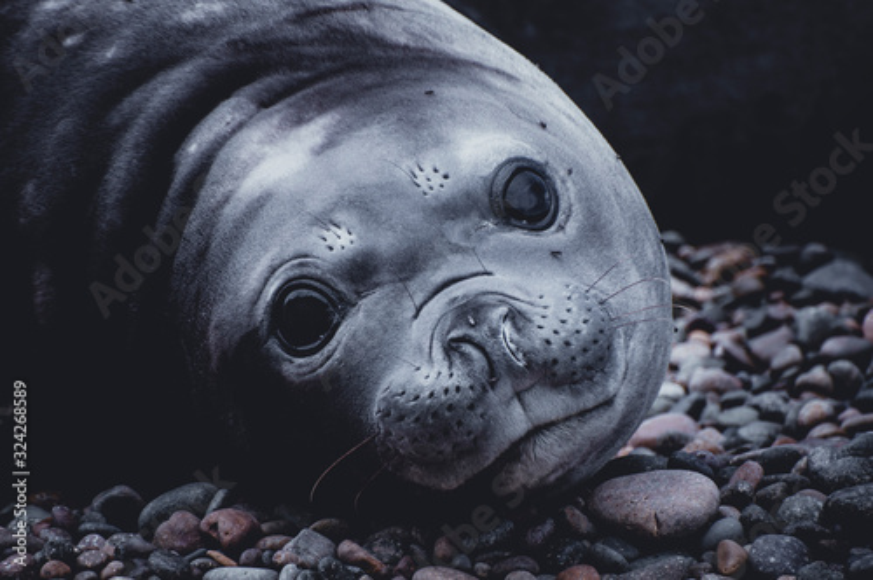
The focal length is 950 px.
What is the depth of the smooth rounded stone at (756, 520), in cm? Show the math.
Opposite edges: (751, 503), (763, 534)
True size ≈ 9.6 cm
Apparent size = √((763 - 751)² + (534 - 503)²) = 33 px
Distance from the camera = focal length · true size / apparent size = 950 · 9.6 / 33 = 276.4 cm
